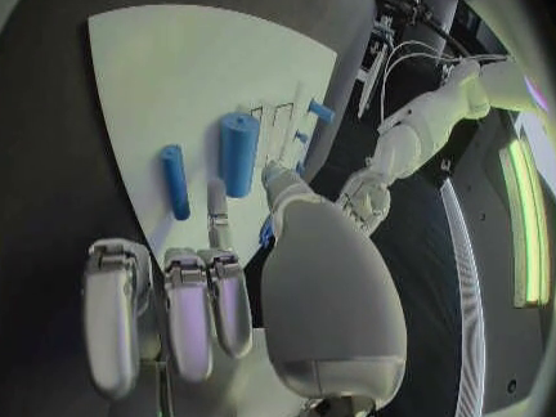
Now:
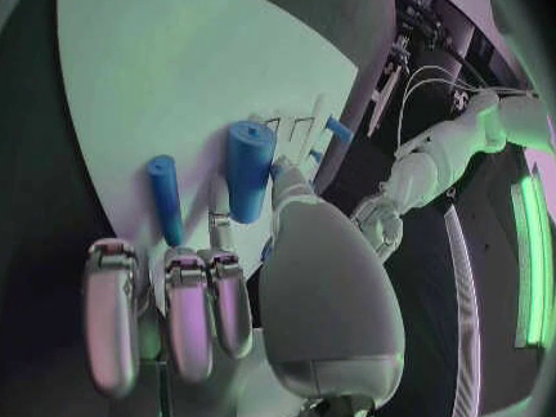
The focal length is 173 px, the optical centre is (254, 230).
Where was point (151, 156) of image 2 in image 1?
[162, 145]
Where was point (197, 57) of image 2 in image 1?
[194, 66]
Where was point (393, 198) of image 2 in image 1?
[379, 171]
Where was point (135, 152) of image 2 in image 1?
[151, 142]
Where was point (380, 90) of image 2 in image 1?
[367, 70]
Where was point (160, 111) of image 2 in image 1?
[168, 110]
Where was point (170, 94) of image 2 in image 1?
[175, 97]
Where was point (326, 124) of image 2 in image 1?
[308, 107]
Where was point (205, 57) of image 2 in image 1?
[199, 66]
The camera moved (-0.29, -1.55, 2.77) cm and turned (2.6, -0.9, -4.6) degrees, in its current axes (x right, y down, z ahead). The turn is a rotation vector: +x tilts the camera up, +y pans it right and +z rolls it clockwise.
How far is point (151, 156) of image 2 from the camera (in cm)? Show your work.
Match in image 1: (162, 145)
Lens distortion: too large to triangulate
Estimated depth ≈ 8.0 cm
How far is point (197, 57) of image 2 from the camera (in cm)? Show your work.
Match in image 1: (194, 66)
Lens distortion: too large to triangulate
Estimated depth ≈ 6.8 cm
